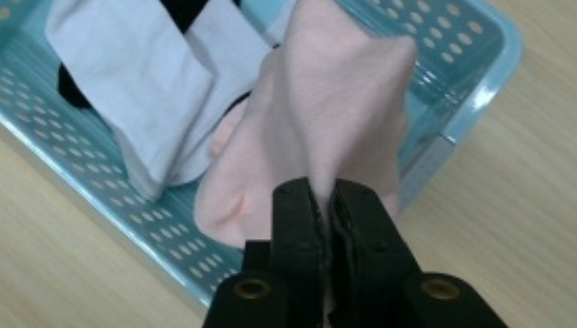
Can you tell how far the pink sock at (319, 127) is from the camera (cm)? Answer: 11.3 cm.
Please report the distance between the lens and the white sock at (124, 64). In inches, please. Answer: 12.2 in.
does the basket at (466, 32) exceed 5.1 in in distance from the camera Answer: Yes.
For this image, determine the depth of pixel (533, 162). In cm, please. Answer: 30.7 cm.
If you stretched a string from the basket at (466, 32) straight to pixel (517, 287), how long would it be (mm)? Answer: 170 mm.
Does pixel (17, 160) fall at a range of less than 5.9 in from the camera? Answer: No.
